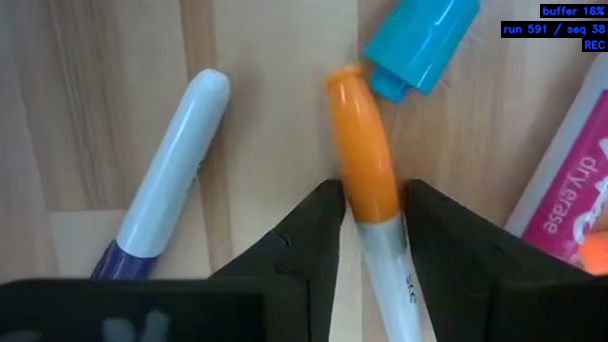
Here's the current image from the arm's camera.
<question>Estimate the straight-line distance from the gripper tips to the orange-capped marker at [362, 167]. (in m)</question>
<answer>0.026</answer>
